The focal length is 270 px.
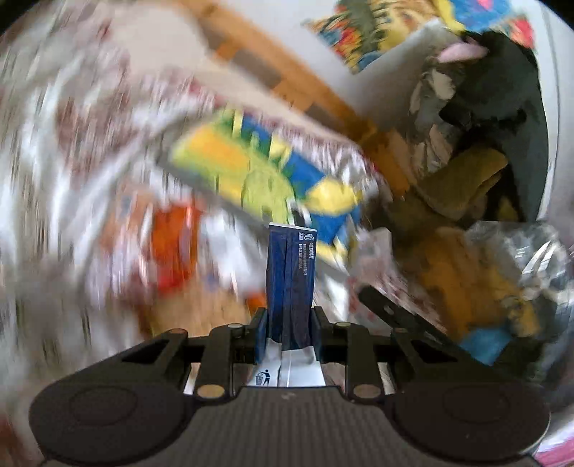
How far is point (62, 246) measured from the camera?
176 millimetres

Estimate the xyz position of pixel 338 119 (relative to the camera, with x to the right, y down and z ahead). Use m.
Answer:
(0.147, -0.393, 0.726)

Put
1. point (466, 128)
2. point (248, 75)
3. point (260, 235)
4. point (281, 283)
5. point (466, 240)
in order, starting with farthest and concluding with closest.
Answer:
point (248, 75)
point (466, 128)
point (466, 240)
point (260, 235)
point (281, 283)

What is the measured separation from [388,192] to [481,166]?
10.07 inches

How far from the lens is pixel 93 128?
0.845 feet

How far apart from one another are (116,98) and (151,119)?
3.06 inches

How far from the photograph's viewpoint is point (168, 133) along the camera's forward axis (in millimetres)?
342

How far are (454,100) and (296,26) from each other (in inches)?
17.29

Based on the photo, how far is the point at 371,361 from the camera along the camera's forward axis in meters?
0.074

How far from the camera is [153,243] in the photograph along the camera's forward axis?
0.827 ft

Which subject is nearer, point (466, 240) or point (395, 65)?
point (466, 240)

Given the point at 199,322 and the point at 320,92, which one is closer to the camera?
the point at 199,322

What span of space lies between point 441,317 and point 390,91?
694mm

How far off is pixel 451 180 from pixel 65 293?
2.080ft

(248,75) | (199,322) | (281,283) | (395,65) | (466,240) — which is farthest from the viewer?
(395,65)

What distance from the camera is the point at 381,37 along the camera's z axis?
552mm

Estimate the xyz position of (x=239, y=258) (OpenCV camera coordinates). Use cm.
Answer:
(-6.6, 1.1, 34.2)

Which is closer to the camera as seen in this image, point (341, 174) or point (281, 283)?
point (281, 283)

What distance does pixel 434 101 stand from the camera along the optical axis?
1.765 feet

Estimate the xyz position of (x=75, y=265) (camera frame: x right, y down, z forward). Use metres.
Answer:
(-0.195, 0.014, 0.183)

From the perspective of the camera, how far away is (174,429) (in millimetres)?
43

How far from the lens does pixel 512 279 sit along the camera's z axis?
1.147 ft

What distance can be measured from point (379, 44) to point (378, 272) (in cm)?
72.3
